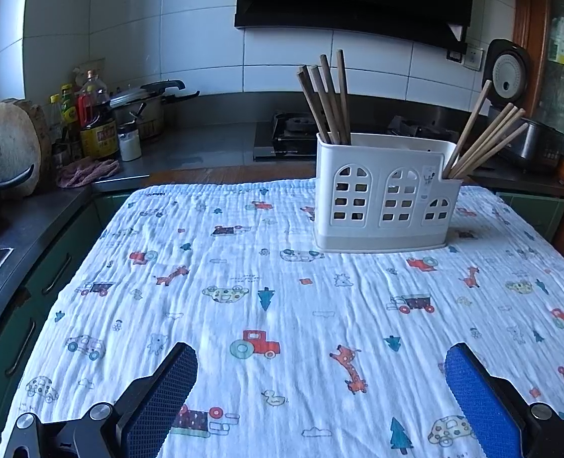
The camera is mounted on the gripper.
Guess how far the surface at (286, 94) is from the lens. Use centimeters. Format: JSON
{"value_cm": 109.4}
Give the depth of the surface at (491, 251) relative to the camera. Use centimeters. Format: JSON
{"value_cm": 39.3}
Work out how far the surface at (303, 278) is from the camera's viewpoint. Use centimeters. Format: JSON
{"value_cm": 34.7}
